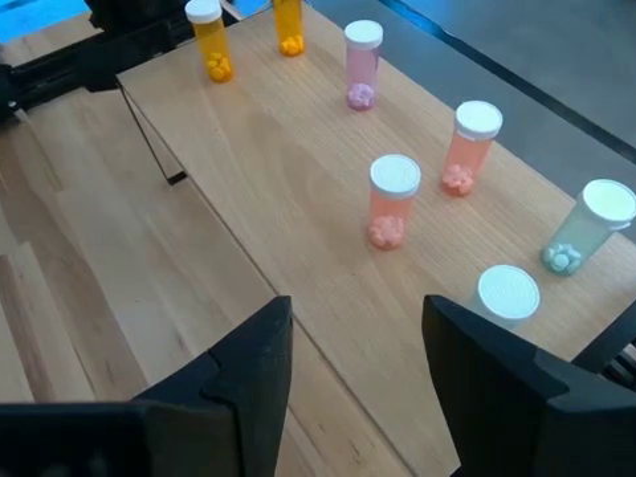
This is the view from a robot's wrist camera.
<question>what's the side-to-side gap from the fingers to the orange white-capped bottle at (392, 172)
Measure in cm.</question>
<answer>2.5 cm right to line up with the orange white-capped bottle at (392, 172).</answer>
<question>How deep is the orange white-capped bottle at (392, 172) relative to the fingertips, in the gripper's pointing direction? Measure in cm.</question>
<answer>About 12.8 cm along the axis.</answer>
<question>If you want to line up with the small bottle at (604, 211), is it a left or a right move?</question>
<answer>The small bottle at (604, 211)? right.</answer>
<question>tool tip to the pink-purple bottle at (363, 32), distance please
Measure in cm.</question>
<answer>Distance is 24.4 cm.</answer>
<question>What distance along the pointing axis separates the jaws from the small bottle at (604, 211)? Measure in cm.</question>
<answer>Approx. 10.3 cm.</answer>
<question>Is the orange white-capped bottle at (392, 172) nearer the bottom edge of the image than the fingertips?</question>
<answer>No.</answer>
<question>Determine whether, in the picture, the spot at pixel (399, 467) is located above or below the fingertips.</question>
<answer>The spot at pixel (399, 467) appears below the fingertips in the picture.</answer>
